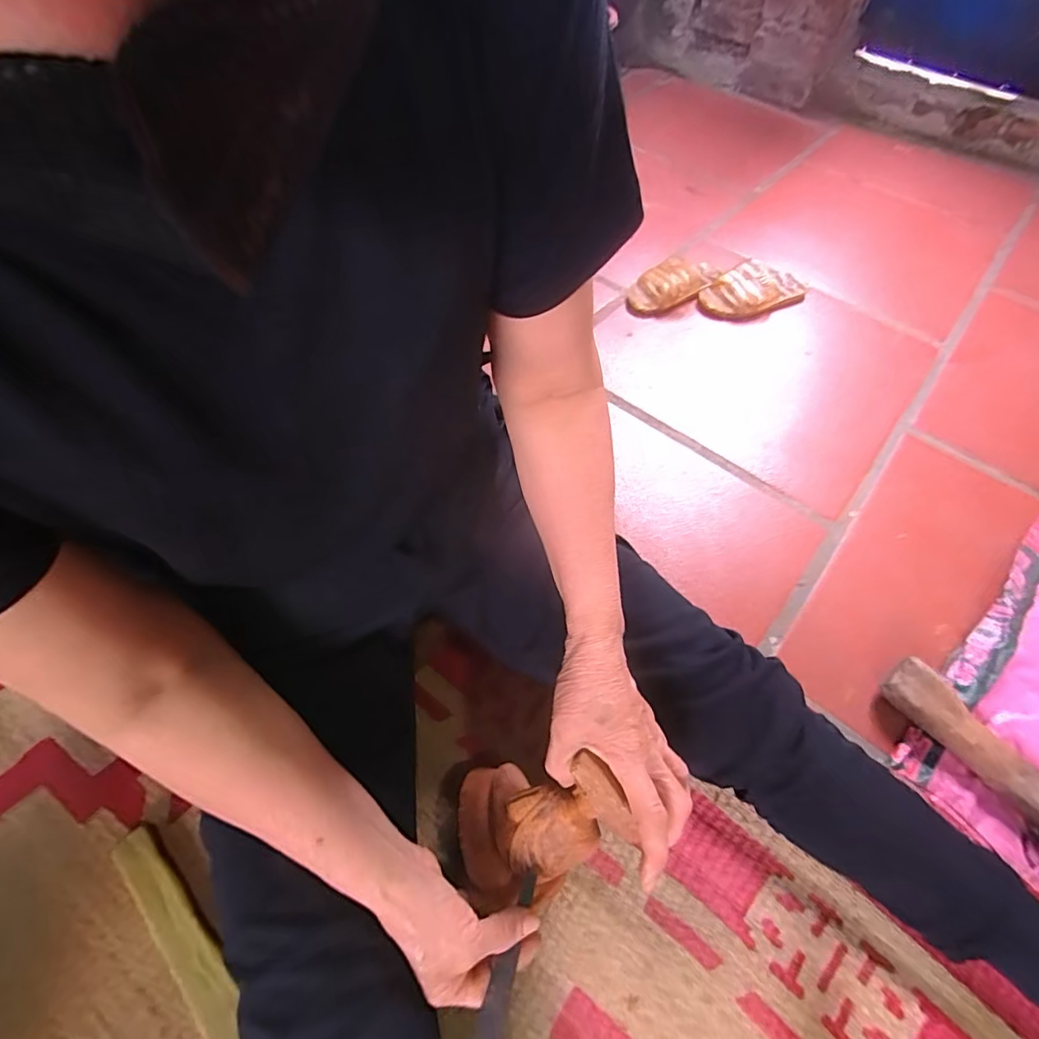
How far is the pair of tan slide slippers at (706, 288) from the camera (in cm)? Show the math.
Edge pixels: (630, 286), (806, 293)
Real size ~ 32.9 cm
Apparent size = sqrt((806 - 630)**2 + (293 - 286)**2) = 176 px
Focal length ~ 530 px
Distance from the camera = focal length * real size / apparent size = 530 * 32.9 / 176 = 99.1 cm
